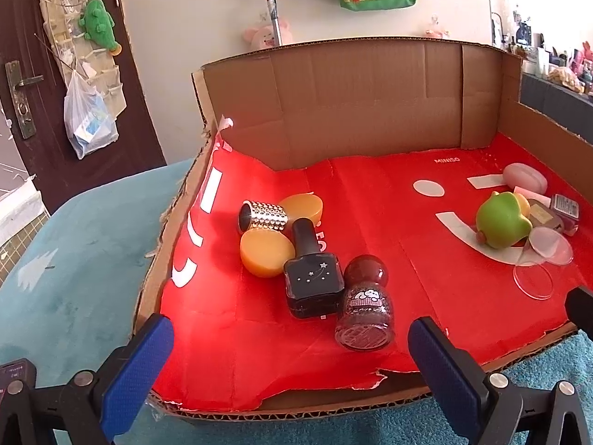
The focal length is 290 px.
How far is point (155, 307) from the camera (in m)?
0.114
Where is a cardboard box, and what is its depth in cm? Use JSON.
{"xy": [419, 94], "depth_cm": 26.2}
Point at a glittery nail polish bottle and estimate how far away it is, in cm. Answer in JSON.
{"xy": [365, 326], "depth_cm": 12.6}
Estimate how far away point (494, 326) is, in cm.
13.0
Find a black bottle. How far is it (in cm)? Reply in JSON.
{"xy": [313, 276], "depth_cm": 16.2}
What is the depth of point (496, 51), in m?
0.212
